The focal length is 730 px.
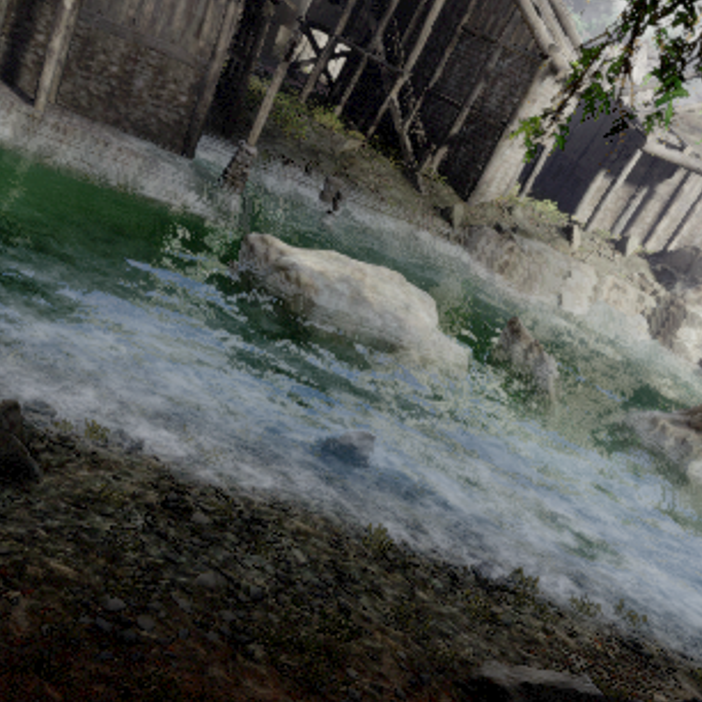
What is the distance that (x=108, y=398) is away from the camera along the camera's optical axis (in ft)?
36.4

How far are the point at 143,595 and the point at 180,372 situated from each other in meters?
7.93

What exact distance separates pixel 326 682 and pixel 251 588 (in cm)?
150

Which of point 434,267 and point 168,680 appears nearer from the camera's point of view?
point 168,680

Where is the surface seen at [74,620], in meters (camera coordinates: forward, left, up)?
(5.43, 2.21, -2.17)

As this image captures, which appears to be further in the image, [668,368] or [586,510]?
[668,368]

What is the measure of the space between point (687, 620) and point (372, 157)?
2751cm

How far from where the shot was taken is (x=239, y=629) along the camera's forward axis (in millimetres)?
6334

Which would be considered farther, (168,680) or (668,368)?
(668,368)

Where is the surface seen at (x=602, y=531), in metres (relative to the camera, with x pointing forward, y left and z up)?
(16.60, -5.31, -3.96)

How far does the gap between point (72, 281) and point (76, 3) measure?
12280 mm

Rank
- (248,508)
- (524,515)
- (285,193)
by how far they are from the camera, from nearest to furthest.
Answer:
1. (248,508)
2. (524,515)
3. (285,193)

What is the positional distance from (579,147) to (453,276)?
19027mm

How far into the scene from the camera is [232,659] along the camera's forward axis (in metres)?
5.88

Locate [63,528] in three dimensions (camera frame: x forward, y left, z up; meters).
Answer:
(6.82, 2.86, -1.77)

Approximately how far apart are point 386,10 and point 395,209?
10.3 metres

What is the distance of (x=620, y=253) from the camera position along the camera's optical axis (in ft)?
135

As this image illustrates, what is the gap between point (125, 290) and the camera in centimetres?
1675

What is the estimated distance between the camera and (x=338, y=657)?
6687mm

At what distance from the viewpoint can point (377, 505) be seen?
11592 mm

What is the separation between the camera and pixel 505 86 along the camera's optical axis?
3652 centimetres

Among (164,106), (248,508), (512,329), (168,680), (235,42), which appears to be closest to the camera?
(168,680)

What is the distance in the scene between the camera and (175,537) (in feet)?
25.1
